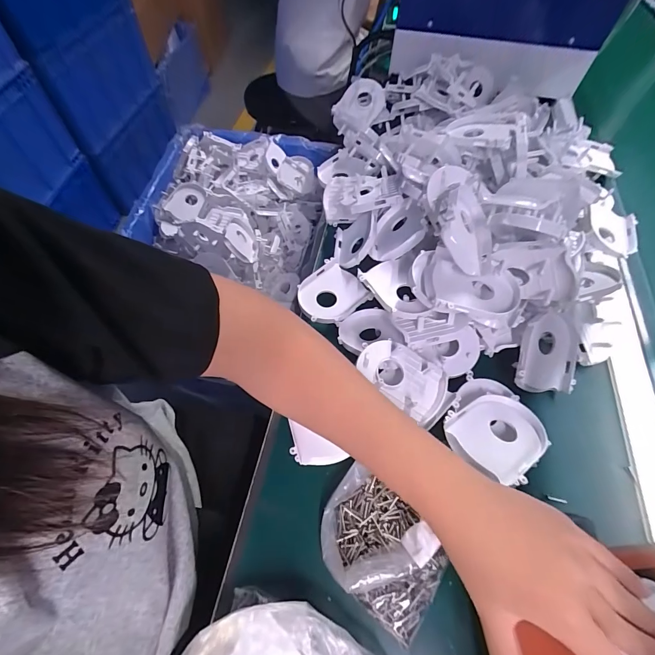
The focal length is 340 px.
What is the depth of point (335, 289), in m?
0.383
